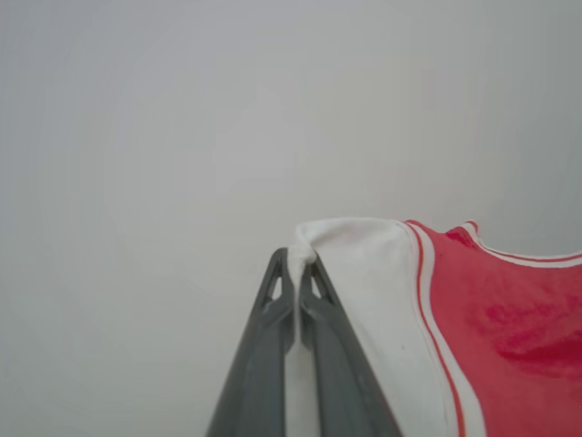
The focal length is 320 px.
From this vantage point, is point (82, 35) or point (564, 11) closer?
point (82, 35)

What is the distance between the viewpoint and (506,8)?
1.254 ft

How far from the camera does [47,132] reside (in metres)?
0.312

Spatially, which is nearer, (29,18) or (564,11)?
(29,18)

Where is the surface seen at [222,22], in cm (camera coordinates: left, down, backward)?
(7.5, -21.5, -33.8)

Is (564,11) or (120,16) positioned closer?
(120,16)

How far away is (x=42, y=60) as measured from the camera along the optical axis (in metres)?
0.309

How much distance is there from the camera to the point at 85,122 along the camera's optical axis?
1.054ft

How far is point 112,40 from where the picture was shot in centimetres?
31.9

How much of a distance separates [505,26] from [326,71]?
24.8 centimetres

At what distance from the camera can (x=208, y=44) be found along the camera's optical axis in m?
0.339

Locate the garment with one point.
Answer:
(563,327)

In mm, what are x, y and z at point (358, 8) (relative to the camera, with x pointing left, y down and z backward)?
(-80, -249, -361)

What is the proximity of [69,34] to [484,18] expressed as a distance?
1.583ft

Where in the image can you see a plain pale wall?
(112,147)

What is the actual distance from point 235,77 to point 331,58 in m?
0.114

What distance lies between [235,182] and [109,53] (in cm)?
18.6

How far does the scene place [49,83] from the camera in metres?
0.313

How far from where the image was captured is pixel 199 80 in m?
0.345
